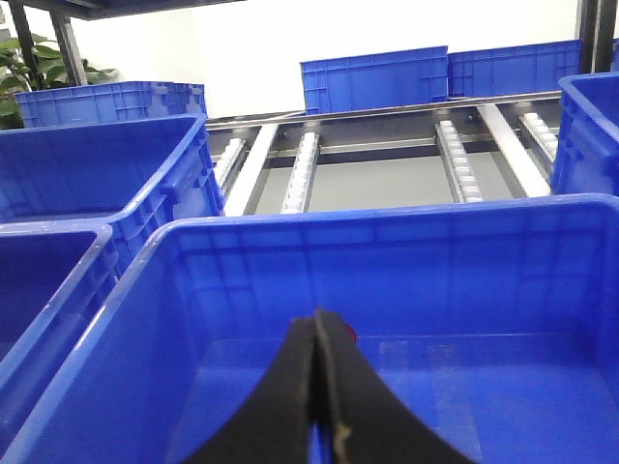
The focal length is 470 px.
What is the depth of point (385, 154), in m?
1.03
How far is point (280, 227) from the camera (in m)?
0.45
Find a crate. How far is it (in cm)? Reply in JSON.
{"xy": [411, 76], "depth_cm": 131.1}
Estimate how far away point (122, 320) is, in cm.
37.7
